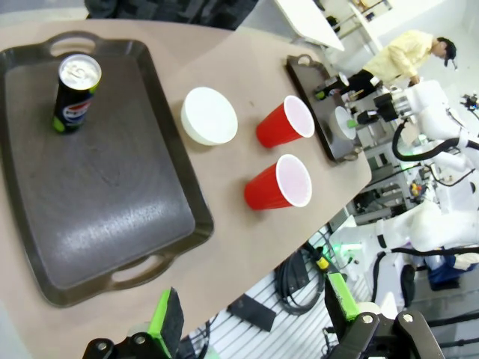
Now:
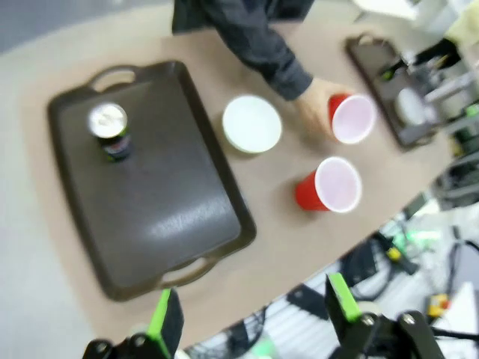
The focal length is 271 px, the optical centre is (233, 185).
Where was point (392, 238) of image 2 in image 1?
[321, 248]
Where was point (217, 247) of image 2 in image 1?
[171, 243]
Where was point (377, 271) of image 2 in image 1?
[309, 280]
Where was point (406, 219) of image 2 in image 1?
[330, 233]
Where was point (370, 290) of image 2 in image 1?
[304, 300]
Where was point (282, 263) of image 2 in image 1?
[235, 264]
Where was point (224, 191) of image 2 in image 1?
[178, 181]
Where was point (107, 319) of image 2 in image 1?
[46, 333]
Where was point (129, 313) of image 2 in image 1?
[74, 324]
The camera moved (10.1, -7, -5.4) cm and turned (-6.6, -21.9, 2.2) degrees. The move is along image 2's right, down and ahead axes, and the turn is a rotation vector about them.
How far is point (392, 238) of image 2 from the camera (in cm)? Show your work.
Match in image 1: (321, 248)
Lens distortion: too large to triangulate
Estimated depth ≈ 79.1 cm
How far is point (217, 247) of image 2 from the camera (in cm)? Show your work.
Match in image 1: (171, 243)
Lens distortion: small
Without the rotation = (171, 243) rotated by (6.6, 21.9, -2.2) degrees = (278, 210)
Shift in x = 278 − 217 = 61 px
Pixels from centre = 278 − 233 = 45 px
Depth = (focal length × move right − pixels from centre × move ahead) / shift = (271 × 10.1 − 45 × (-5.4)) / 61 = (2737.1 − (-243)) / 61 = 2980.1 / 61 = 48.9 cm
